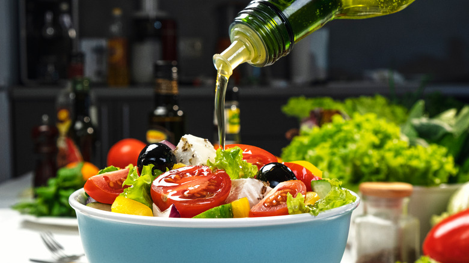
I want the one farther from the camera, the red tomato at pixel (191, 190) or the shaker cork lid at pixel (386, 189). the shaker cork lid
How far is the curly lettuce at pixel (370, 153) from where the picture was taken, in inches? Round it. 33 in
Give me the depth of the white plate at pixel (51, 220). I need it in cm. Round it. 80 cm
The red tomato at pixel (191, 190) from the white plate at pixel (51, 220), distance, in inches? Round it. 13 in
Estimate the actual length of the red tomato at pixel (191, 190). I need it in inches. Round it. 2 in
